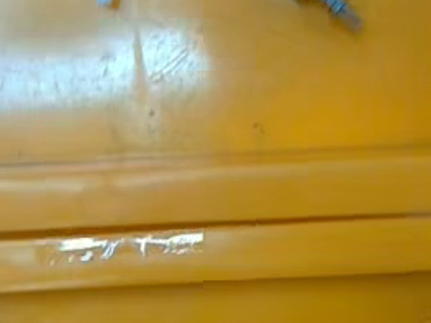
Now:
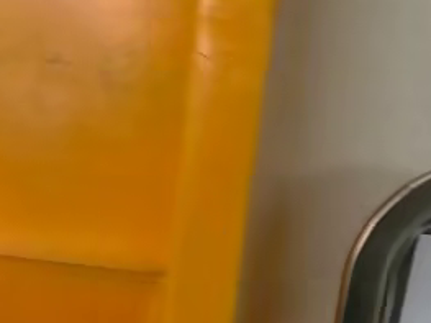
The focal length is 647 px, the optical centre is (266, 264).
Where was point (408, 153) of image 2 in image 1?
out of view
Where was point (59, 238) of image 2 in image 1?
out of view
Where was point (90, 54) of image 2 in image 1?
out of view
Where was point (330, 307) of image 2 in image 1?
out of view
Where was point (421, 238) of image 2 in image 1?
out of view
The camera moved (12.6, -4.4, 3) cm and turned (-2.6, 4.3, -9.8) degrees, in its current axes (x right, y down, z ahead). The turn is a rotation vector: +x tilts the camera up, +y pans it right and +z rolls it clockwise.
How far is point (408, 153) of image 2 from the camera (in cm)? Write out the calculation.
In image 1: out of view, so can't triangulate
Estimated depth ~ 21.0 cm
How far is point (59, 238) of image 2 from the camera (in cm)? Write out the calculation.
In image 1: out of view, so can't triangulate
Estimated depth ~ 20.9 cm
